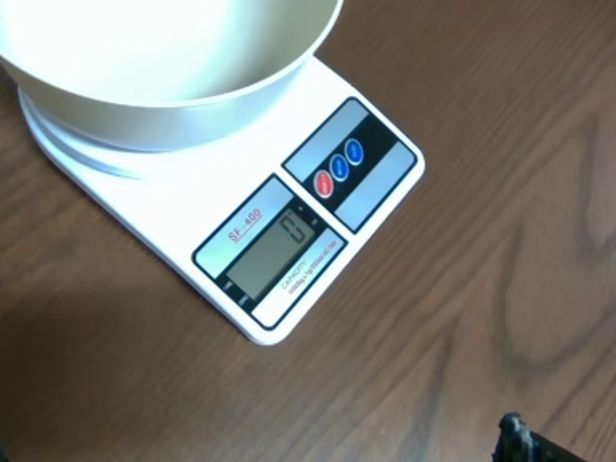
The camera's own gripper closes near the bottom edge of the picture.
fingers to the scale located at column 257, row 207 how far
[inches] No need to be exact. approx. 7 inches
